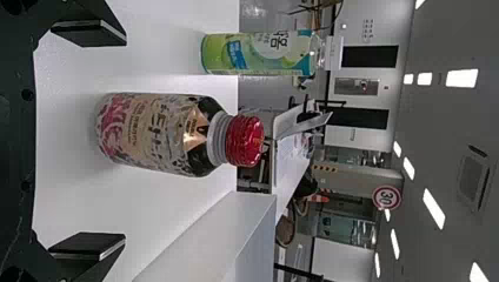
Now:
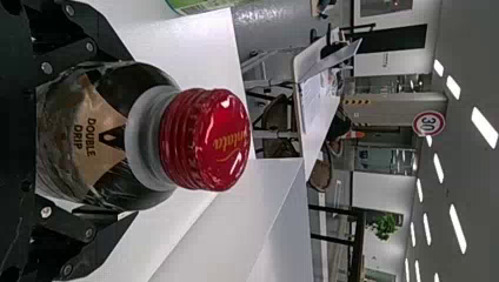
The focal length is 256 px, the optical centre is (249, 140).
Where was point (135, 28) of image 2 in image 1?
[181, 78]
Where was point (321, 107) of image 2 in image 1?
[293, 165]
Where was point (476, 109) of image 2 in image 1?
[426, 191]
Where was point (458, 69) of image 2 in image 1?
[414, 153]
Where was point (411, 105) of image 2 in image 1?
[372, 178]
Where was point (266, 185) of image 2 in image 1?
[245, 210]
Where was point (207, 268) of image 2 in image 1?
[197, 260]
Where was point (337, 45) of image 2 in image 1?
[311, 113]
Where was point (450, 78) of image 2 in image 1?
[406, 159]
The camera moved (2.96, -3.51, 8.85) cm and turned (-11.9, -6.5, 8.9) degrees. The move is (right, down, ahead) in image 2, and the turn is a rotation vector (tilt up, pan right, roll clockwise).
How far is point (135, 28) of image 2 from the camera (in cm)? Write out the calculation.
Match in image 1: (181, 78)
Lens distortion: small
Without the rotation = (181, 78) rotated by (11.9, 6.5, -8.9) degrees = (194, 30)
Shift in x = 194 − 135 = 59 px
Pixels from centre = 194 − 249 = -55 px
Depth = (focal length × move right − pixels from centre × move ahead) ÷ shift = (256 × 2.96 − (-55) × 8.85) ÷ 59 = (757.76 − (-486.75)) ÷ 59 = 1244.51 ÷ 59 = 21.1 cm
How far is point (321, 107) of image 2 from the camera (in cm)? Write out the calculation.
Match in image 1: (293, 165)
Lens distortion: small
Without the rotation = (293, 165) rotated by (11.9, 6.5, -8.9) degrees = (323, 102)
Shift in y = 102 − 107 = -5 px, too small to triangulate
Depth ≈ 148.1 cm
